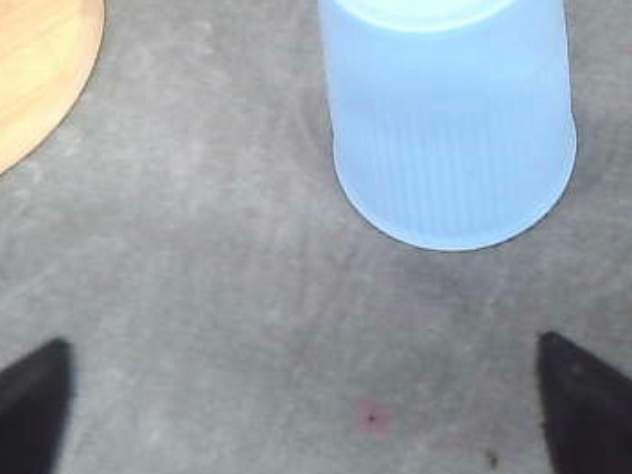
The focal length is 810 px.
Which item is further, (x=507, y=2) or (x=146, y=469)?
(x=146, y=469)

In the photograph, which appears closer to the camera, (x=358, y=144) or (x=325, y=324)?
(x=358, y=144)

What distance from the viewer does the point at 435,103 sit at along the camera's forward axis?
0.20 meters

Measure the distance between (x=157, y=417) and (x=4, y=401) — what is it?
0.561ft

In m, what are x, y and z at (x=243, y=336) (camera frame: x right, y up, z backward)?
(-0.024, -0.033, -0.274)

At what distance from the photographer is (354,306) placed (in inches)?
10.67

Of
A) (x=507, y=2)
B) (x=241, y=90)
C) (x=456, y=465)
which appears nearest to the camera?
(x=507, y=2)

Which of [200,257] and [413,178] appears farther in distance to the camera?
[200,257]

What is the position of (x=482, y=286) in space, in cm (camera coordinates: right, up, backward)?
(5.4, -1.6, -26.5)

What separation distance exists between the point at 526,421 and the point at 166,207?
0.469ft

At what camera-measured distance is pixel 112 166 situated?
1.009 ft

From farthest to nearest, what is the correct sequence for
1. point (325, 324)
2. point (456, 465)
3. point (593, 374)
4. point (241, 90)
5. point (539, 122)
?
point (241, 90)
point (325, 324)
point (456, 465)
point (539, 122)
point (593, 374)

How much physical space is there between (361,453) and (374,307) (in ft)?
0.15

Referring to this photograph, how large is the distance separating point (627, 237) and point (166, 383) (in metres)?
0.16

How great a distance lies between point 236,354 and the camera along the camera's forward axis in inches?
10.72

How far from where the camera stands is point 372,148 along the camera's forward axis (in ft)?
0.76

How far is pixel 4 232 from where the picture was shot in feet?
1.00

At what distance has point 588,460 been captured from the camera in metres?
0.11

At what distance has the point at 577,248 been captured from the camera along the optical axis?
10.39 inches

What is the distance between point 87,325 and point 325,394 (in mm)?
88

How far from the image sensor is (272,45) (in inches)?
12.36

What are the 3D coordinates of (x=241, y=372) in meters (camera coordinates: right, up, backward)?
(-0.024, -0.044, -0.270)

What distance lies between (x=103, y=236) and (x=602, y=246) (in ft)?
0.57
